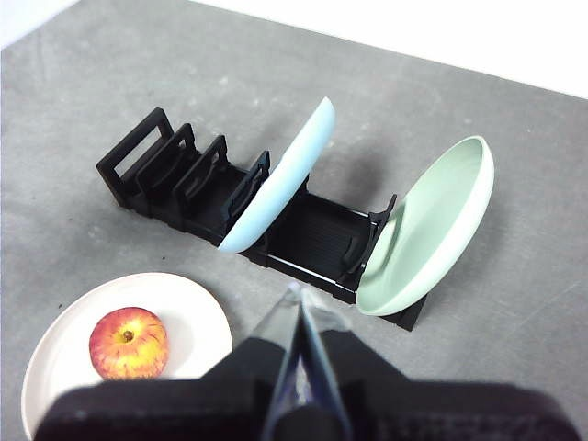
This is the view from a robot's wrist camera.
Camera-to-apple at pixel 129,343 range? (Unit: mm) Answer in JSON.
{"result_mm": 376}

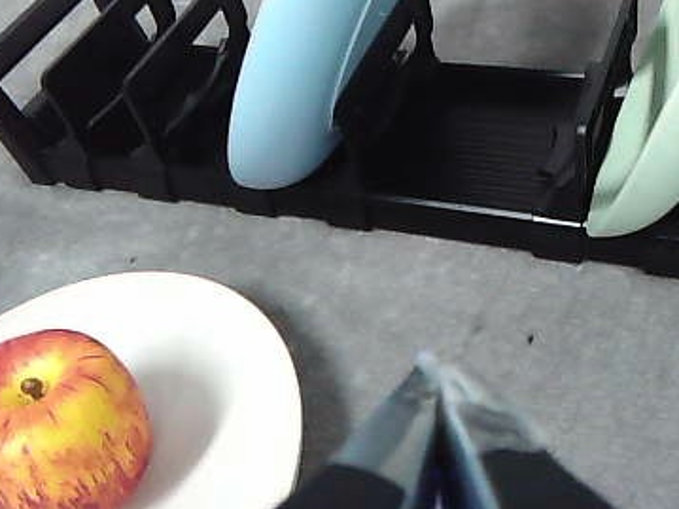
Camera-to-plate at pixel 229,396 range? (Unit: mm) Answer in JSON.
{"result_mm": 377}

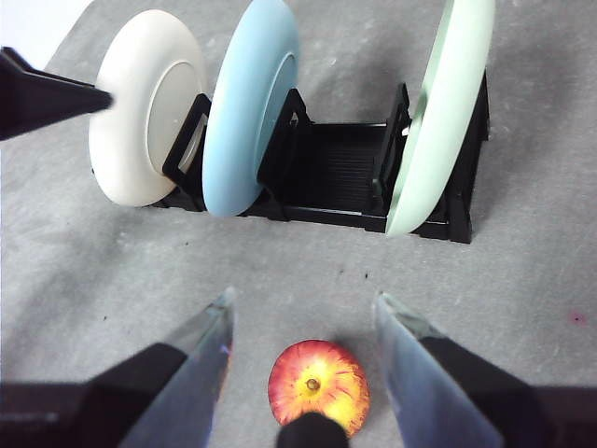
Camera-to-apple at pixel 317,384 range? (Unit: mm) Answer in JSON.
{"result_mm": 294}

